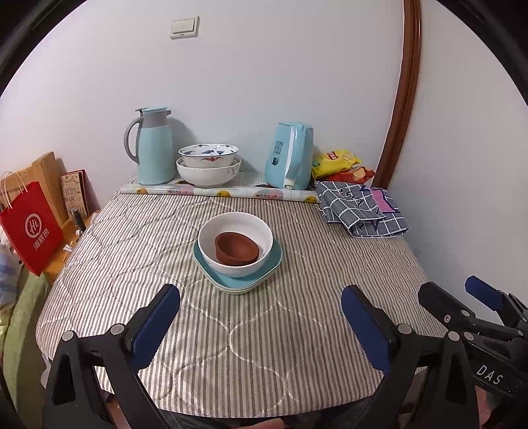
What camera-frame translation would place the light blue thermos jug seen at 154,147 exactly where the blue kettle seen at 292,156 is (left/right, up/down, forward/back)? A rough figure will do. -> Right by 39 centimetres, then down by 5 centimetres, then back by 1 centimetre
Is a finger opening of 20 centimetres wide enough for the blue kettle? Yes or no? -> Yes
Which way, left or right, should the small brown bowl seen at 236,248 be dragged across the image to reach the folded checked cloth seen at 359,210? -> Right
quick one: does the light blue thermos jug move right or left to get to the white bowl seen at 235,267? -> Right
To reach the small brown bowl seen at 236,248 in this image, which way should the light blue thermos jug go vertically? -> Down
Would a robot that picked up the small brown bowl seen at 236,248 and carried it to the light blue thermos jug need to move it farther from the camera or closer to the camera? -> Farther
